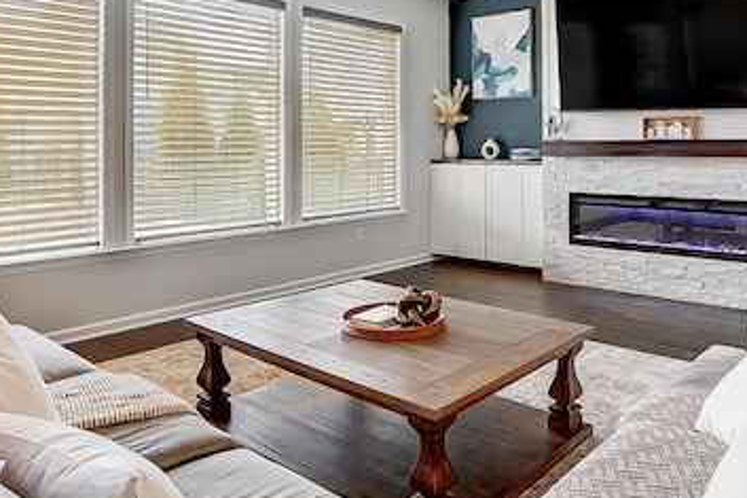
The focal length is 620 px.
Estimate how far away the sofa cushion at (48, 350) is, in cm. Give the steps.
Edges: (11, 324), (95, 372)
Physical size: about 33.1 cm
Size in pixels = sqrt((95 - 11)^2 + (372 - 324)^2) = 97 px
Depth = focal length * physical size / size in pixels = 620 * 33.1 / 97 = 211.6 cm
